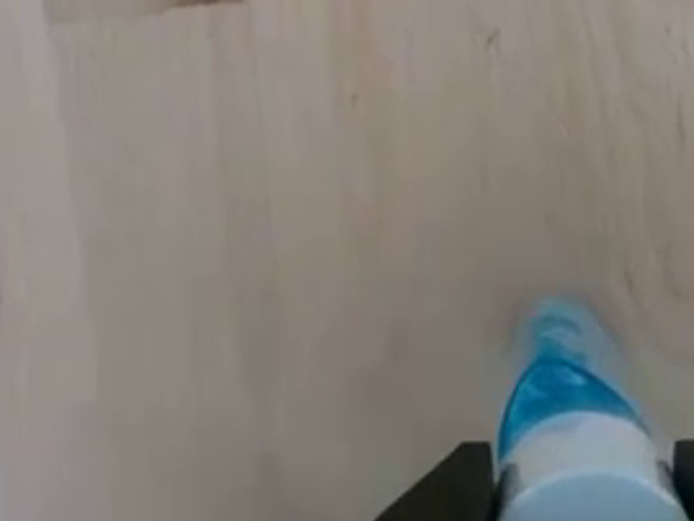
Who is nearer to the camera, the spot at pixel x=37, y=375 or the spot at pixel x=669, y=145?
Should be the spot at pixel x=669, y=145.
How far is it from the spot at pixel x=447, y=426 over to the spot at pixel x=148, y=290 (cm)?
They're about 7.7 centimeters apart.
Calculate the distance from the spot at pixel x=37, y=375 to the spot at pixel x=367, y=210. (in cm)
My estimate is 9.4 centimeters.
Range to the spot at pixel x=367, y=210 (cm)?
Close to 18.5 centimeters.
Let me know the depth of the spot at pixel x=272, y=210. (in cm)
Its depth is about 19.2 centimeters.
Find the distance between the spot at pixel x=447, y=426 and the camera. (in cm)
Roughly 18.3 centimeters.
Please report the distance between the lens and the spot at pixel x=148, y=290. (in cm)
It's 20.4 centimeters away.
